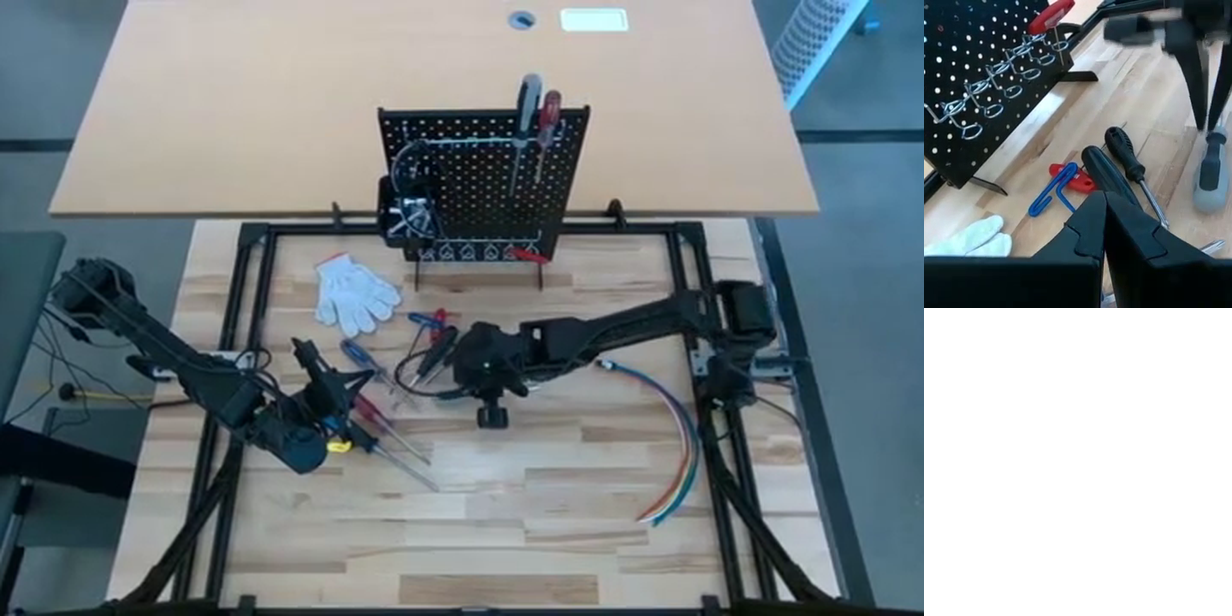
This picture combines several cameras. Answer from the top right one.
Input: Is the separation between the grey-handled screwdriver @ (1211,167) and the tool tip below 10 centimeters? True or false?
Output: False.
